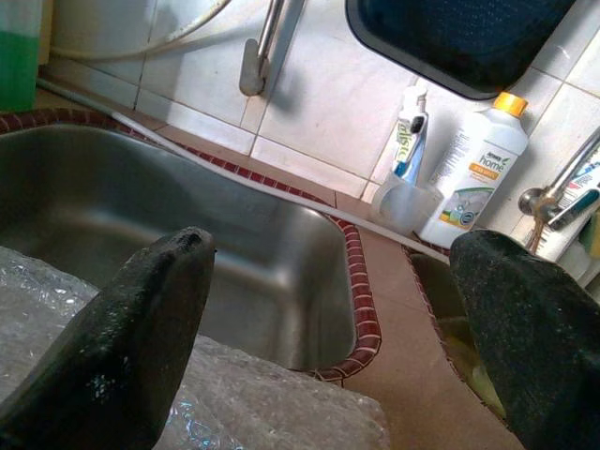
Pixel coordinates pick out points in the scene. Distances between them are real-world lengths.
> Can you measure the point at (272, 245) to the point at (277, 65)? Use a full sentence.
The estimated distance from the point at (277, 65) to the point at (272, 245) is 259mm.
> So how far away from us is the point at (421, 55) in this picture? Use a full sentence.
The z-distance from the camera to the point at (421, 55) is 497mm.
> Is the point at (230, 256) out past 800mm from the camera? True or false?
false
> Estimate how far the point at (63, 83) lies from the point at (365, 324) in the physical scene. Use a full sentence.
distance from the point at (365, 324) to the point at (63, 83) is roughly 543mm
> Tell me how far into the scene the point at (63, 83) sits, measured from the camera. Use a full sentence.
The distance between the lens and the point at (63, 83) is 549mm.
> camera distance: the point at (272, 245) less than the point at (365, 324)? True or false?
false
